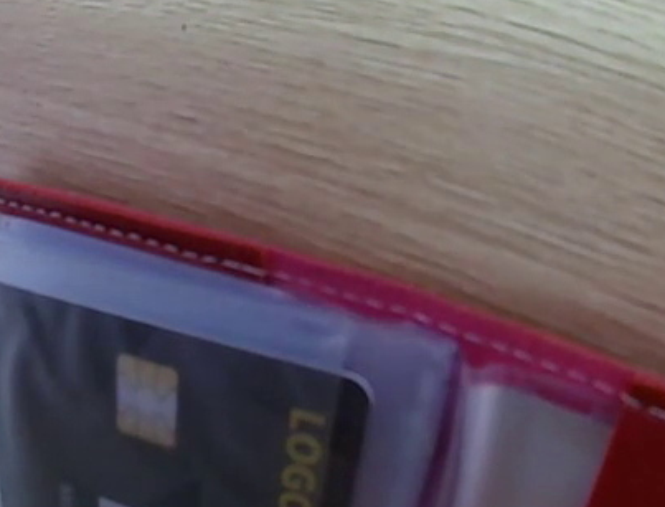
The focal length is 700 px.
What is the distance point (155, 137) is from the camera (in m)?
0.088

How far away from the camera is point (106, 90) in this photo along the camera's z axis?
9.1 centimetres

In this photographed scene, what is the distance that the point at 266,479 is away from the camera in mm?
80

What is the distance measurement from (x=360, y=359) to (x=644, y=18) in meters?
0.046

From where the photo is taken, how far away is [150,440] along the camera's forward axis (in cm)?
8.5

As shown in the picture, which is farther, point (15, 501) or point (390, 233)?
point (15, 501)

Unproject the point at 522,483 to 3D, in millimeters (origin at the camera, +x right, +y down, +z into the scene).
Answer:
(20, 24, 70)

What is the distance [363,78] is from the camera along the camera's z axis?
74 millimetres

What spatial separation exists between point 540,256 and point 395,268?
0.053 ft

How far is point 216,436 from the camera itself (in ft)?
0.267

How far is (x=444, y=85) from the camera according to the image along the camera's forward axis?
7.0cm

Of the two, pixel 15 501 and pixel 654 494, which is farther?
pixel 15 501

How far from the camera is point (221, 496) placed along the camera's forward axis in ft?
0.272

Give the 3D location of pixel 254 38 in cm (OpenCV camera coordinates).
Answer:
(-0.9, -2.5, 7.9)

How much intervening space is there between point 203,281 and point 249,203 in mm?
11

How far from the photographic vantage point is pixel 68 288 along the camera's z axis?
0.086 meters

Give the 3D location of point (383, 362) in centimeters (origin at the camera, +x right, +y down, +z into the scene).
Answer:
(0.5, 1.1, 7.3)

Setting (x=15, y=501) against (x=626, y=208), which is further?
(x=15, y=501)
